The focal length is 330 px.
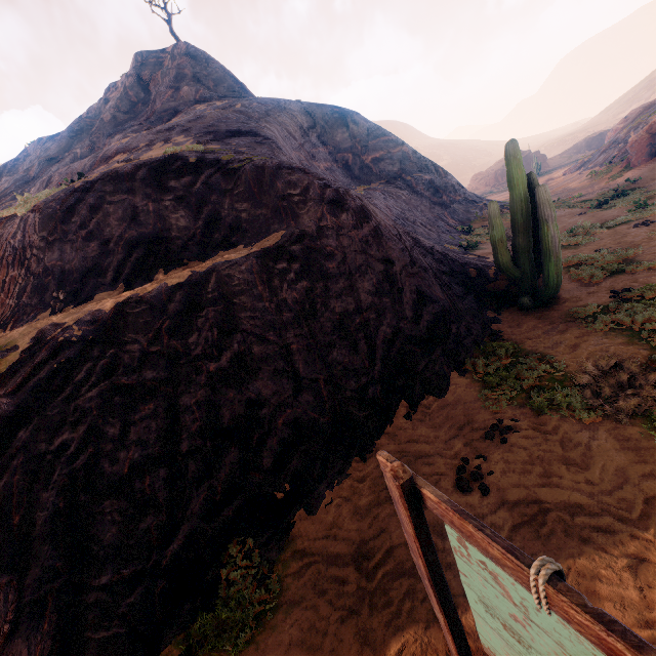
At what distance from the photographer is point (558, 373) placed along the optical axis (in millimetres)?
5633

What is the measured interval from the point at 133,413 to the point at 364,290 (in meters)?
4.76

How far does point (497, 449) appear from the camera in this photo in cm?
466

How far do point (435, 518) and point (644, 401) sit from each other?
3.41m

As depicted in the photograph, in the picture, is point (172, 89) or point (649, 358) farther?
point (172, 89)

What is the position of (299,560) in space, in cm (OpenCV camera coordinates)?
(-35, 290, 410)

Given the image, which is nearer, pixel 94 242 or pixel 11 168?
pixel 94 242

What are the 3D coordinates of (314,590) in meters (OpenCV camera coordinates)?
(-0.16, 2.97, 3.71)

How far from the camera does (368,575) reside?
3.62 m

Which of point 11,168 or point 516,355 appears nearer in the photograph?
point 516,355

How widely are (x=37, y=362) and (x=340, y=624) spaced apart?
17.6ft

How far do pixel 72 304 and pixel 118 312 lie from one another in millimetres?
2354

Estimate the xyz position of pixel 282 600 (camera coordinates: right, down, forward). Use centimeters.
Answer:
(-52, 311, 375)

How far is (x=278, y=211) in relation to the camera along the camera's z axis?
7.94m

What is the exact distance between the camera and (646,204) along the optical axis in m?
14.2

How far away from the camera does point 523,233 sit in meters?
8.12

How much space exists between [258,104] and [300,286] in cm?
1852

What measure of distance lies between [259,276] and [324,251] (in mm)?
1622

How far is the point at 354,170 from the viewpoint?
23094 mm

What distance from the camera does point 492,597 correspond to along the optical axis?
5.75 ft

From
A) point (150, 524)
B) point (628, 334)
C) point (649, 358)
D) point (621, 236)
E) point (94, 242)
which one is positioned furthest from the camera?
point (621, 236)

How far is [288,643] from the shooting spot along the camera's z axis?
10.9 feet

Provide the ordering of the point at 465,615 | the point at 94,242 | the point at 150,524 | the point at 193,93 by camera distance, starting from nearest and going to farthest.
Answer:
the point at 465,615
the point at 150,524
the point at 94,242
the point at 193,93
